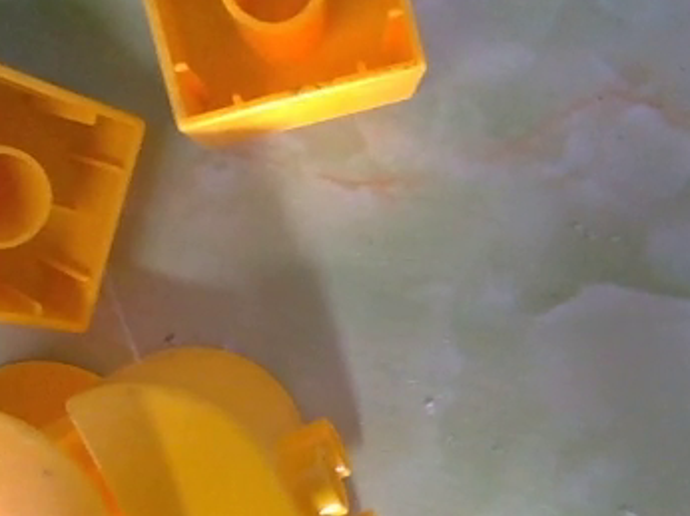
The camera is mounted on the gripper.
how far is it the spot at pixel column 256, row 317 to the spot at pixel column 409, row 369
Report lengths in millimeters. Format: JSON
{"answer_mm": 25}
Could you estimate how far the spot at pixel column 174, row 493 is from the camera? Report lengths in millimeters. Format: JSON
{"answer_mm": 90}
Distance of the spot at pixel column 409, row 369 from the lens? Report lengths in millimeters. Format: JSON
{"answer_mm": 122}
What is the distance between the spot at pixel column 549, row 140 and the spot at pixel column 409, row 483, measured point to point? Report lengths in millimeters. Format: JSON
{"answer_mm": 59}
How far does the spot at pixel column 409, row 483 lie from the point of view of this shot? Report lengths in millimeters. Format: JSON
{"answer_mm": 122}
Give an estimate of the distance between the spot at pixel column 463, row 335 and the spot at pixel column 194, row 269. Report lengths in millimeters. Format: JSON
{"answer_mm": 43}
